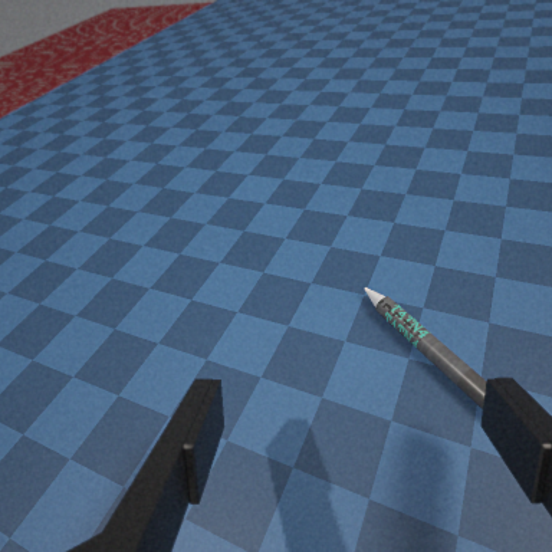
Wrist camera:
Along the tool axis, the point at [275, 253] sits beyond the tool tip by 4.3 in.
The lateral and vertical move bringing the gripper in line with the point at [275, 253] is 1.3 in to the left and 0.8 in up.
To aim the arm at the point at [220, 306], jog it 2.3 in to the left and 0.0 in up.
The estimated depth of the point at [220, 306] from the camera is 7.8 in.
